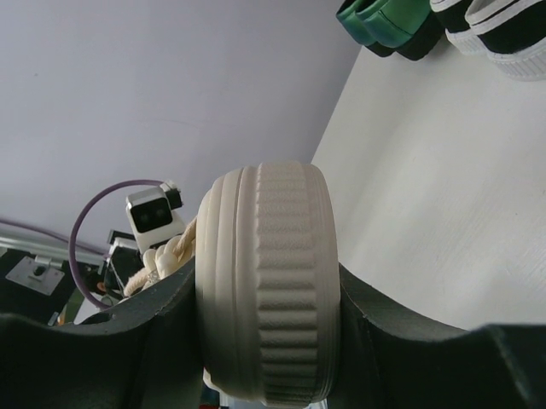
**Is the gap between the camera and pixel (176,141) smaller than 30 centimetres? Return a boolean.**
false

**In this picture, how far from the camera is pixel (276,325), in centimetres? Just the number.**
8.8

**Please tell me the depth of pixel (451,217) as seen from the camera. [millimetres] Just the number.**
382

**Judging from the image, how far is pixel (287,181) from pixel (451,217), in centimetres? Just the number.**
34.3

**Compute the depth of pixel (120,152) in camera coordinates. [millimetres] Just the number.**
815

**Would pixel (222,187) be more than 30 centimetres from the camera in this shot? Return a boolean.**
false

